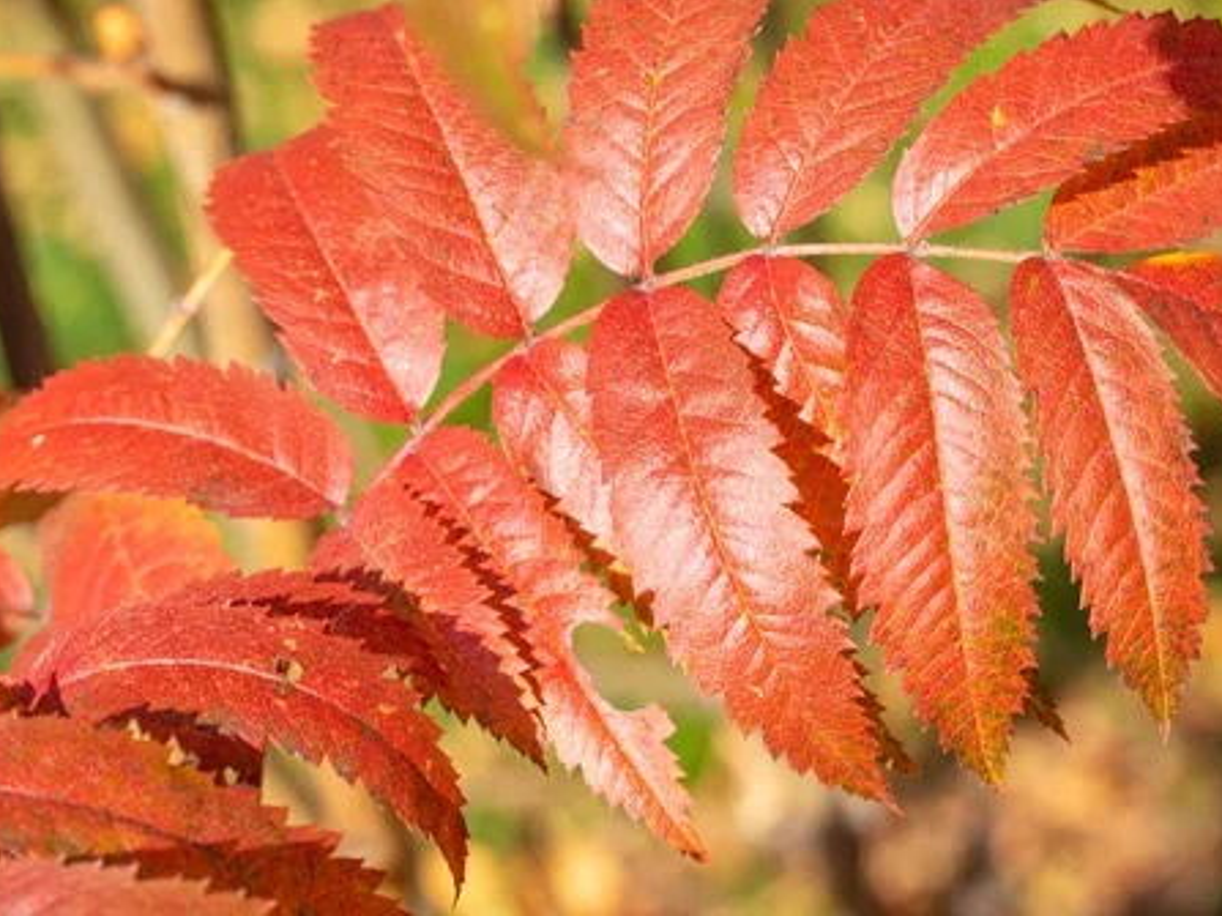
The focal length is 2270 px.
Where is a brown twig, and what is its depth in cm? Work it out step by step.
Location: (189, 304)
Opposite edges: (151, 356), (228, 252)
Span in pixels = √((228 − 151)² + (356 − 252)²) = 129 px
Physical span ≈ 1.5 cm
Depth = focal length × physical span ÷ span in pixels = 2270 × 1.5 ÷ 129 = 26.4 cm
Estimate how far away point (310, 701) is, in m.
0.213
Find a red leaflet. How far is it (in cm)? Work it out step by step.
Location: (941, 501)
Opposite edges: (903, 255), (990, 780)
Span in pixels = √((990 − 903)² + (780 − 255)²) = 532 px
Physical span ≈ 5.1 cm
Depth = focal length × physical span ÷ span in pixels = 2270 × 5.1 ÷ 532 = 21.8 cm
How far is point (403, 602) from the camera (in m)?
0.226
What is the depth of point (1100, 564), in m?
0.217
